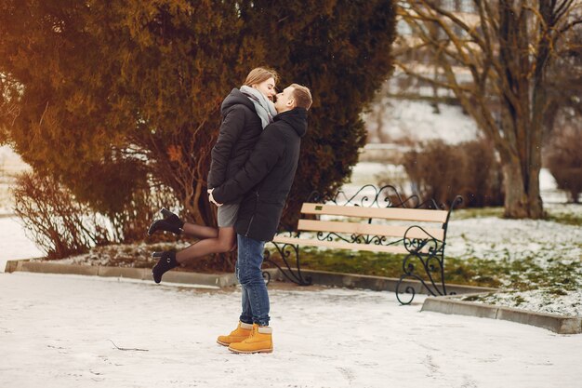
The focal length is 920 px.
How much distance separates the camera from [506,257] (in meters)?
12.8

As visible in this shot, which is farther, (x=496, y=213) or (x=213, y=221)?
(x=496, y=213)

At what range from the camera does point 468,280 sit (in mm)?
10680

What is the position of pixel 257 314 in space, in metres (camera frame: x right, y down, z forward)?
(-0.24, 0.86, 6.51)

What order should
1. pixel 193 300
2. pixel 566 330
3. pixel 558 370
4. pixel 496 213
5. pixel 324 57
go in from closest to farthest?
pixel 558 370
pixel 566 330
pixel 193 300
pixel 324 57
pixel 496 213

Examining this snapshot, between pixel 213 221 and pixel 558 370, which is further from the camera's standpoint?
pixel 213 221

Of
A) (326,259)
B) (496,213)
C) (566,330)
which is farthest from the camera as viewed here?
(496,213)

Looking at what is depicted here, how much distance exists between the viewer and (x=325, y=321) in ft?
26.3

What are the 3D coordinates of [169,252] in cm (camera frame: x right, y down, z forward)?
(-92, 45, 697)

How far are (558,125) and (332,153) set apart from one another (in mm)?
18805

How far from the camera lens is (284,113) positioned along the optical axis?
654 cm

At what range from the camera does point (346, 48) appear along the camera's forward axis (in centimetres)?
1074

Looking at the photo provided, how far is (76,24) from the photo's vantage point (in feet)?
32.3

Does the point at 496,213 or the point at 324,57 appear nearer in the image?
the point at 324,57

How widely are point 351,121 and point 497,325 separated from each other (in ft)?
13.7

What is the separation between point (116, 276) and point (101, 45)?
2761mm

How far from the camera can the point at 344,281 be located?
10484 millimetres

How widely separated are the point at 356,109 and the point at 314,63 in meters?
0.89

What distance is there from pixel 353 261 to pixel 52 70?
4.94 m

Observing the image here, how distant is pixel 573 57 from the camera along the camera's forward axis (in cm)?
2272

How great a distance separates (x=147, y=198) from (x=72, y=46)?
9.92ft

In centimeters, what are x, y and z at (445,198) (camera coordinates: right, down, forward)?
(367, 11, 2173)

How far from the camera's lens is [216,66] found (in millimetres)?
9633
